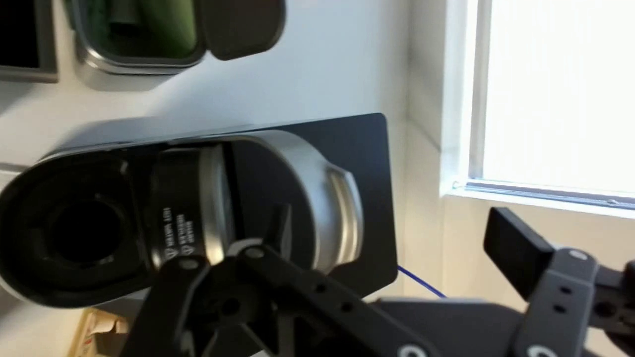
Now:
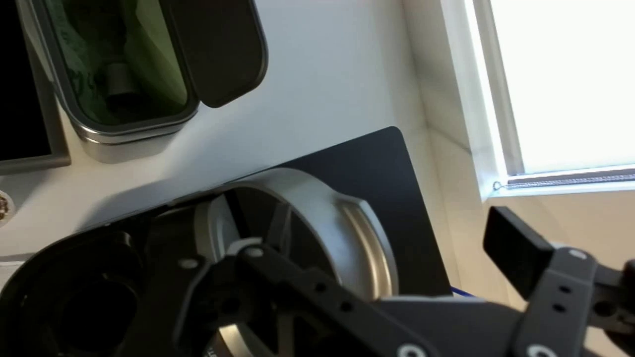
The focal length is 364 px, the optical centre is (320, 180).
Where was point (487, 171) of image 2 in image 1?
[451, 171]
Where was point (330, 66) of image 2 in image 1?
[329, 39]
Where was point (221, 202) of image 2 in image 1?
[219, 151]
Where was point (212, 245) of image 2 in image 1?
[214, 185]
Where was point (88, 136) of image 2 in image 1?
[90, 60]
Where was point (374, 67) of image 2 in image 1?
[370, 50]
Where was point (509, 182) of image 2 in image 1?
[467, 184]
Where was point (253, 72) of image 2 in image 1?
[268, 35]
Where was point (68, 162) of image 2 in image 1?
[56, 80]
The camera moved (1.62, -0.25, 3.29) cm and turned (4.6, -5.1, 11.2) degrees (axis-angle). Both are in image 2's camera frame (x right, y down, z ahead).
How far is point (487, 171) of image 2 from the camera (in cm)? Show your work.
Match in image 1: (451, 171)
Lens distortion: small
Corrected for the turn = (451, 171) rotated by (-4.6, 5.1, -11.2) degrees = (487, 171)
Parallax in x = 487 - 487 = 0 px, too small to triangulate
Depth ~ 80.3 cm
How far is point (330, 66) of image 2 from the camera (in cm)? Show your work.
Match in image 1: (329, 39)
Lens distortion: small
Corrected for the turn = (329, 39) rotated by (-4.6, 5.1, -11.2) degrees = (337, 69)
Parallax in x = 337 - 330 = 7 px, too small to triangulate
Depth ~ 75.1 cm
